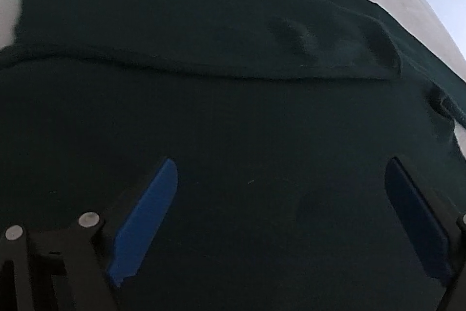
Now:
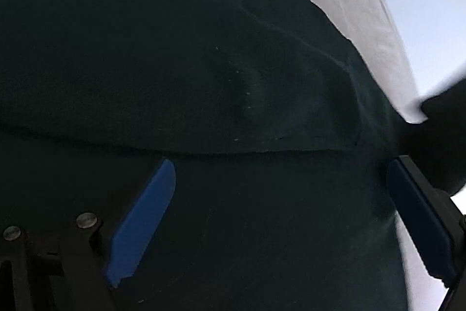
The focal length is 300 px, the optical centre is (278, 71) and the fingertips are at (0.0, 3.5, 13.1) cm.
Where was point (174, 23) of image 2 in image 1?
[235, 1]
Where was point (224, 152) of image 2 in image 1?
[292, 77]
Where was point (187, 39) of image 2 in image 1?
[247, 10]
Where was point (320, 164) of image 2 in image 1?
[372, 90]
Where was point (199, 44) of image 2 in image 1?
[256, 12]
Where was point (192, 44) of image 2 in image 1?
[251, 12]
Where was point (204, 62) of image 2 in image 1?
[263, 22]
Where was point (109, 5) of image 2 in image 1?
out of view
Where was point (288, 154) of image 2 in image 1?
[345, 80]
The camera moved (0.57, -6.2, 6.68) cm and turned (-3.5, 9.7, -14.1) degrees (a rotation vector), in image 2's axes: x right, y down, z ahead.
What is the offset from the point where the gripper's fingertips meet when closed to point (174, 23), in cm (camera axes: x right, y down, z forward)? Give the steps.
Match in image 1: (235, 1)
Lens distortion: small
Without the rotation = (235, 1) rotated by (3.5, -9.7, 14.1) degrees = (203, -37)
Parallax in y = -37 - 23 = -60 px
Pixels from centre = -37 - 71 = -108 px
Depth = (focal length * move down - pixels from centre * move ahead) / parallax = (300 * (-6.2) - (-108) * 6.68) / (-60) = (-1860 - (-721.44)) / (-60) = -1138.56 / (-60) = 19.0 cm
Right of the camera ~ -7.0 cm
Down from the camera ~ -3.2 cm
Offset = (right, down, depth) - fingertips = (-7.0, -3.2, 19.0) - (0.0, 3.5, 13.1) = (-7.0, -6.7, 5.9) cm
Between the fingers? no
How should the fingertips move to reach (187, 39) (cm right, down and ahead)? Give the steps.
Match in image 1: (247, 10)
Lens distortion: small
Without the rotation = (247, 10) rotated by (3.5, -9.7, 14.1) degrees = (213, -24)
Parallax in y = -24 - 39 = -63 px
Pixels from centre = -24 - 71 = -95 px
Depth = (focal length * move down - pixels from centre * move ahead) / parallax = (300 * (-6.2) - (-95) * 6.68) / (-63) = (-1860 - (-634.6)) / (-63) = -1225.4 / (-63) = 19.5 cm
Right of the camera ~ -6.1 cm
Down from the camera ~ -2.1 cm
Offset = (right, down, depth) - fingertips = (-6.1, -2.1, 19.5) - (0.0, 3.5, 13.1) = (-6.1, -5.6, 6.4) cm
Between the fingers? no
